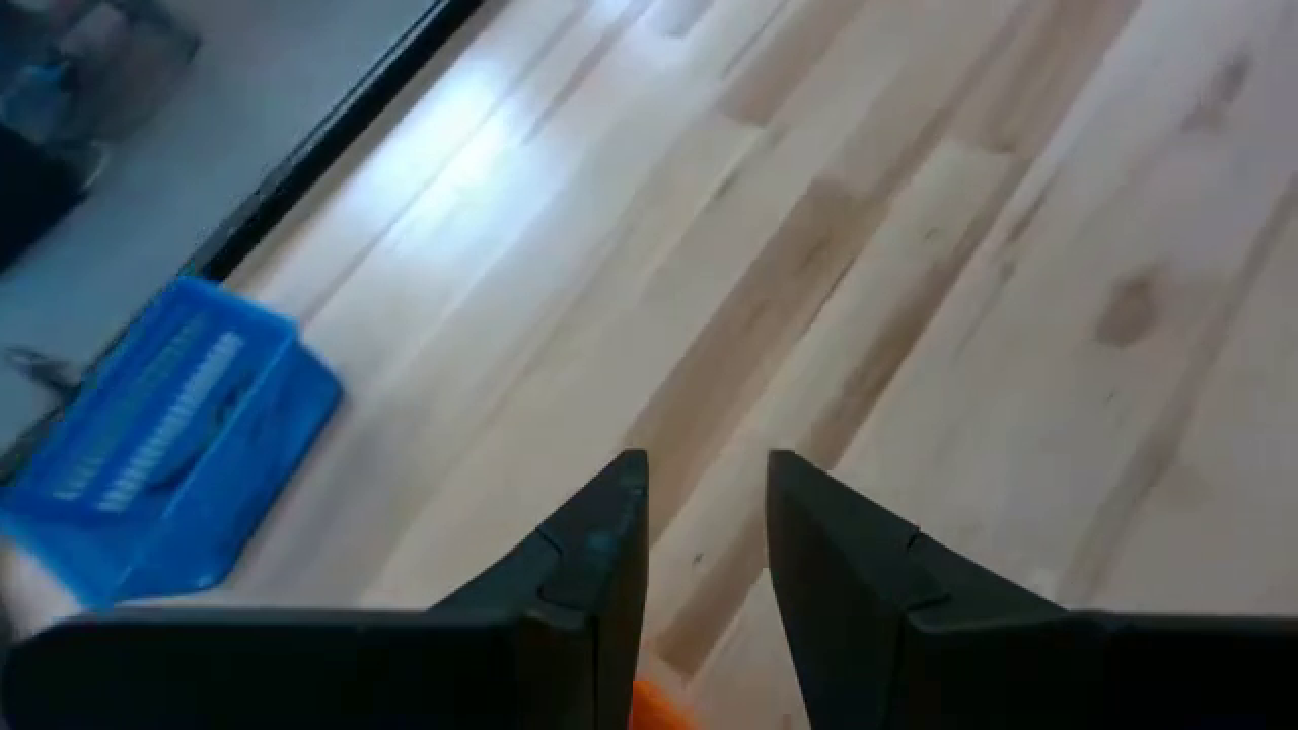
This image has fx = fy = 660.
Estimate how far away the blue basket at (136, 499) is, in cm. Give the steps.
Actual span ≈ 12.2 cm
Edge pixels: (86, 385), (260, 519)
Span in pixels = √((260 − 86)² + (519 − 385)²) = 220 px
Distance = focal length × actual span / span in pixels = 660 × 12.2 / 220 = 36.6 cm
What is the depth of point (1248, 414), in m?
0.236
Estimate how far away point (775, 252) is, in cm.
32.6
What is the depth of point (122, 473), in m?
0.368
